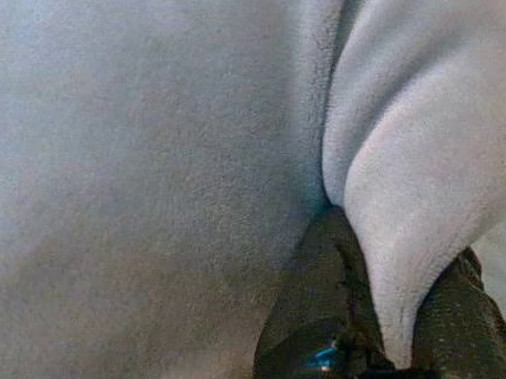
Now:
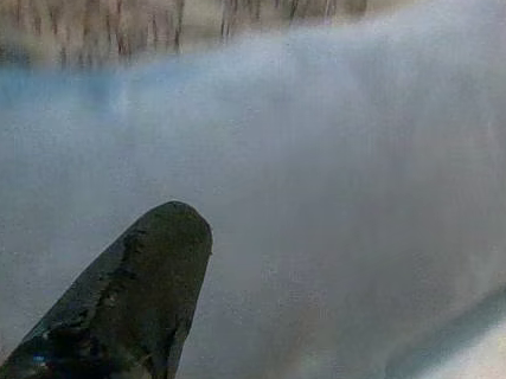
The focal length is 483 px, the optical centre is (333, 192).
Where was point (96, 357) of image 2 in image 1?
on the gripper
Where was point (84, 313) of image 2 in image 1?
on the gripper
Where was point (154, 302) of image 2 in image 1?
on the gripper
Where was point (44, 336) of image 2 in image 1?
on the gripper
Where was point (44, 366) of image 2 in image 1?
on the gripper
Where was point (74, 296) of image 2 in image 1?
on the gripper
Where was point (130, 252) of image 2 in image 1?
on the gripper
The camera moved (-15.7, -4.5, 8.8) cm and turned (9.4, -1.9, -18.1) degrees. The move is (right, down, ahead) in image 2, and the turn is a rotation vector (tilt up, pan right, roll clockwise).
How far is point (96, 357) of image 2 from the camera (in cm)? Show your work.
Match in image 1: it moves with the camera, so can't triangulate
Depth ≈ 6.1 cm
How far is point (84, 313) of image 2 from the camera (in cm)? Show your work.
Match in image 1: it moves with the camera, so can't triangulate
Depth ≈ 6.3 cm
